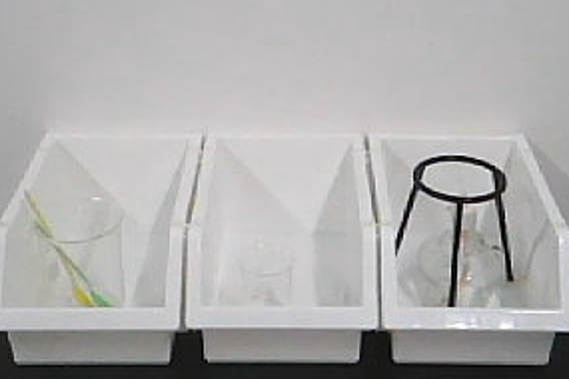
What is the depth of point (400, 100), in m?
0.95
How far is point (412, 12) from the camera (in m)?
0.92
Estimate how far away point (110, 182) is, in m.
0.97
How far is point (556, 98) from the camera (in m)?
0.95
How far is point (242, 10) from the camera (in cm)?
91.8
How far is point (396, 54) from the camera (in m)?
0.94
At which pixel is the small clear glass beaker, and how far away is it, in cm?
(268, 268), 93.3 cm
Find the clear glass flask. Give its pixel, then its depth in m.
(480, 248), 0.881 m
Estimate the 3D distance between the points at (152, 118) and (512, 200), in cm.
35.6
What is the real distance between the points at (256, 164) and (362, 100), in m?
0.12
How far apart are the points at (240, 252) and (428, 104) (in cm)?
23.5
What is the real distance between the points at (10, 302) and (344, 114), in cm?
36.0
